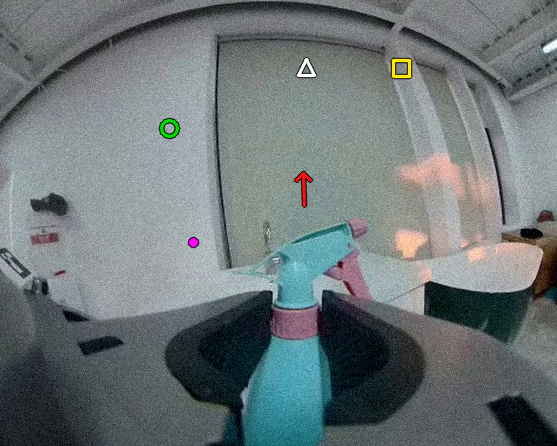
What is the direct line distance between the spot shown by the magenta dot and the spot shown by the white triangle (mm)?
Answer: 1527 mm.
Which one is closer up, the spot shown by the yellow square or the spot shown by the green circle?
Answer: The spot shown by the green circle.
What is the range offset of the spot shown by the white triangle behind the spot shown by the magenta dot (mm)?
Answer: 211 mm.
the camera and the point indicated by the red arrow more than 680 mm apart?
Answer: Yes.
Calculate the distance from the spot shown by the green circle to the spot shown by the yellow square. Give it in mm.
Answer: 2001 mm.
